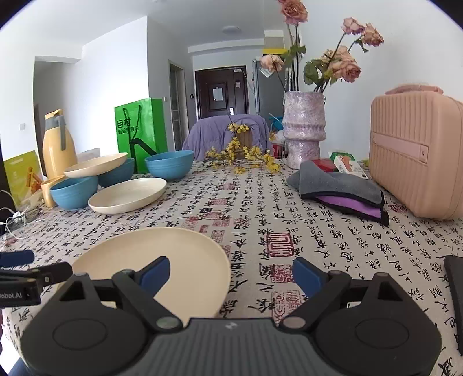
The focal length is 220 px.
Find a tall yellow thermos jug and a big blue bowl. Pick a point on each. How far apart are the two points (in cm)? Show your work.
Tall yellow thermos jug: at (60, 156), depth ≈ 56.8 cm
Big blue bowl: at (171, 165), depth ≈ 55.4 cm
Difference in the image plane ≈ 45.4 cm
Depth difference = 56.8 - 55.4 = 1.4 cm
Straight-line distance = sqrt(difference in the image plane^2 + depth difference^2) = sqrt(45.4^2 + 1.4^2) = 45.4 cm
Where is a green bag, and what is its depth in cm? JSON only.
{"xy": [140, 127], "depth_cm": 67.8}
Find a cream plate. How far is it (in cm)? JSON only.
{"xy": [195, 290], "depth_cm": 21.4}
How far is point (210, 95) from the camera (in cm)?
458.9
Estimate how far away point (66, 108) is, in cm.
268.3
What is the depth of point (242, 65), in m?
4.14
